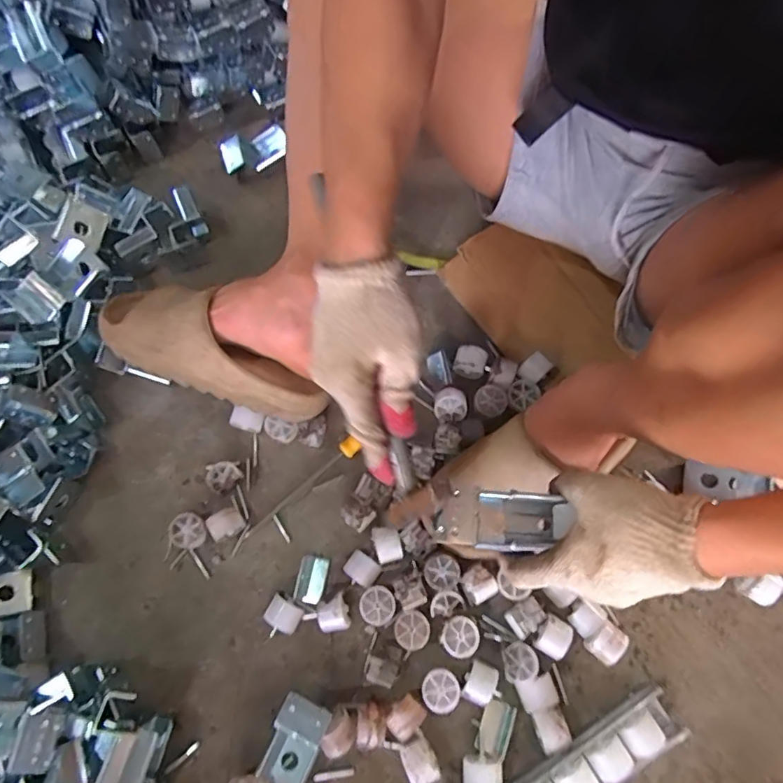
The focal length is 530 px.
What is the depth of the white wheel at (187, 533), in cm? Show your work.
Opposite edges: (168, 531), (207, 532)
Actual size ≈ 4.1 cm
Size in the image = sqrt((207 - 168)^2 + (532 - 531)^2) = 39 px
Distance = focal length * actual size / size in the image = 530 * 4.1 / 39 = 55.7 cm
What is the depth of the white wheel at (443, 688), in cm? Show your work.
Opposite edges: (441, 667), (441, 715)
Actual size ≈ 4.5 cm
Size in the image = 715 - 667 = 48 px
Distance = focal length * actual size / size in the image = 530 * 4.5 / 48 = 49.7 cm
